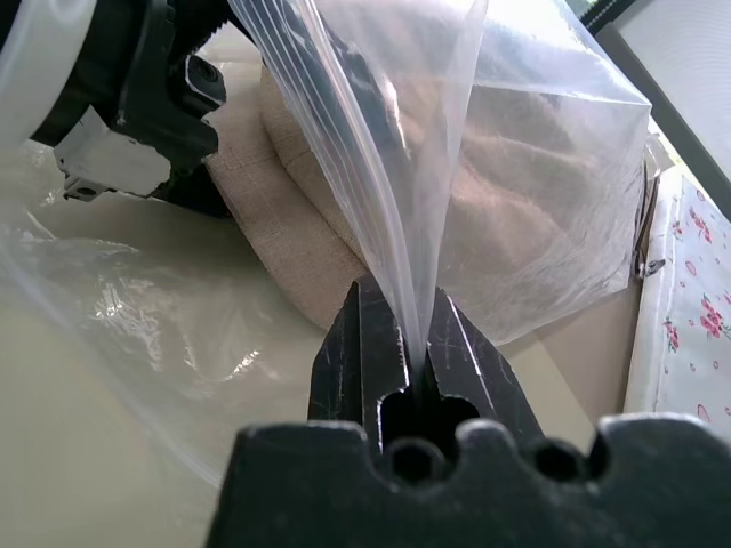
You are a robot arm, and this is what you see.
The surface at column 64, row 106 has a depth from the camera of 10.9 centimetres.
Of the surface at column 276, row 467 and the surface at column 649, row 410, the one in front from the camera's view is the surface at column 276, row 467.
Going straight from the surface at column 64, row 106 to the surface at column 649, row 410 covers 29.0 centimetres.
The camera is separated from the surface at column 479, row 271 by 20.8 centimetres.
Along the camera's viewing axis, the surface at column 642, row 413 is 24.1 centimetres out.
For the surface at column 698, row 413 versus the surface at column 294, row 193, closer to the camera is the surface at column 294, row 193.
